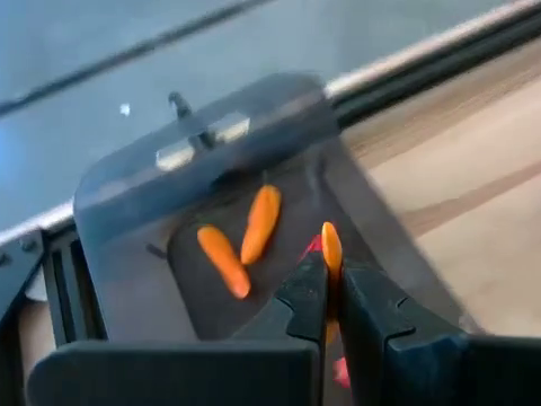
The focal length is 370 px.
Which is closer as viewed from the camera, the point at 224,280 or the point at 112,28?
the point at 224,280

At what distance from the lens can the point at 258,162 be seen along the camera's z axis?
251mm

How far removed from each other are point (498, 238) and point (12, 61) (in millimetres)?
1940

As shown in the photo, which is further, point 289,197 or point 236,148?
point 289,197

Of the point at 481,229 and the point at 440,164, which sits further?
the point at 440,164

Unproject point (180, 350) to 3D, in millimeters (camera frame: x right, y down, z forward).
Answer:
(-8, 14, 35)

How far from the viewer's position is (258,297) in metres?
0.23

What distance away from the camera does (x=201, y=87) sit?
1.33 m

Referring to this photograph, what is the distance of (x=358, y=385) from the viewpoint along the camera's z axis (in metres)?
0.07

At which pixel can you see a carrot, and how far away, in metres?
[331,254], 0.099 metres

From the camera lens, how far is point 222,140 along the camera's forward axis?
8.51 inches

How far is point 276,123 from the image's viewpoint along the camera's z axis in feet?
0.72

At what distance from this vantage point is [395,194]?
24.2 centimetres

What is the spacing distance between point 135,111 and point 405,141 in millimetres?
1236

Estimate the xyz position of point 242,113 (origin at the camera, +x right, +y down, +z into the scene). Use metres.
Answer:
(-0.015, -0.050, 0.206)

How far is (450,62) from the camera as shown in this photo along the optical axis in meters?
0.26

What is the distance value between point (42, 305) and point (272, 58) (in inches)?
48.61

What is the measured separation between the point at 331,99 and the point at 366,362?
219mm
